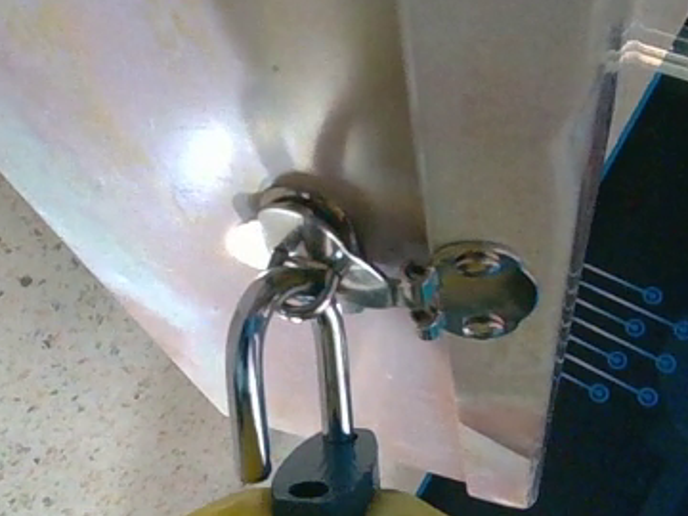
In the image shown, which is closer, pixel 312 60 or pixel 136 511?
pixel 312 60

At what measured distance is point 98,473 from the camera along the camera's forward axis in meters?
0.257

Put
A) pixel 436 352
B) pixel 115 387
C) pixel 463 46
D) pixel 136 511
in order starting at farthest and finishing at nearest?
pixel 136 511
pixel 115 387
pixel 436 352
pixel 463 46

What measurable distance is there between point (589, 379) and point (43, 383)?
61.1 centimetres

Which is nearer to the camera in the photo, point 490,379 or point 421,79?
point 421,79

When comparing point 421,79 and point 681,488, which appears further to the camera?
point 681,488

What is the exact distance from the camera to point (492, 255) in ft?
0.251

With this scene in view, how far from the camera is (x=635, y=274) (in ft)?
2.460

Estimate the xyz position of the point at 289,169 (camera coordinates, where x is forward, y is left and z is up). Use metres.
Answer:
(0.080, 0.006, 0.010)

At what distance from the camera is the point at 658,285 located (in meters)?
0.740

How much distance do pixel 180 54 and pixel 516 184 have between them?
0.034m

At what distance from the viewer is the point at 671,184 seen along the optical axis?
773 millimetres

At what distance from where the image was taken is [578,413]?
0.718m

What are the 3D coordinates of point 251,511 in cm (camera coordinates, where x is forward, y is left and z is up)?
(8.3, 1.1, -2.9)

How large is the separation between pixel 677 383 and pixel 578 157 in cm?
71.5

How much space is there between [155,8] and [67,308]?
16.0 cm

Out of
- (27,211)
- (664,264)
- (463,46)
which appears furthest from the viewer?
(664,264)

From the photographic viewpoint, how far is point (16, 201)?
0.590 ft

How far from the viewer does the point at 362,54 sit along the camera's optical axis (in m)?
0.061

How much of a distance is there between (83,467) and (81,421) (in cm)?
2.1

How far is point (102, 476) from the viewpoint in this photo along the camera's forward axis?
0.259 m

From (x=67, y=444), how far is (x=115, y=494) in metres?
0.044

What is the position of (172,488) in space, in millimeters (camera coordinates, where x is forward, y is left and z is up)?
(306, 71, -96)
